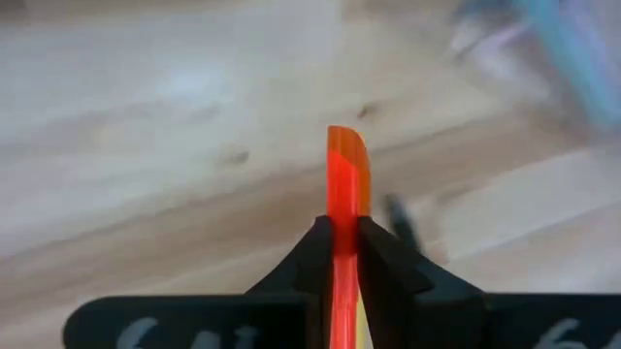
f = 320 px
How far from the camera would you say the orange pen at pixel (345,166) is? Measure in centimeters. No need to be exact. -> Maybe 12 centimeters.
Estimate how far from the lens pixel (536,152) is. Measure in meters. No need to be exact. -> Roughly 0.20 meters from the viewpoint.
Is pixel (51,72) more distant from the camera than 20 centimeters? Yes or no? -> No.
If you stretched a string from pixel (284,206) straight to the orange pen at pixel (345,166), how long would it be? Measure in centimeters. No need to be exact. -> About 6 centimeters apart.
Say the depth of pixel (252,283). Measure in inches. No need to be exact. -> I'd say 7 inches.
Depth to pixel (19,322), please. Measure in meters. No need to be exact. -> 0.15 meters.
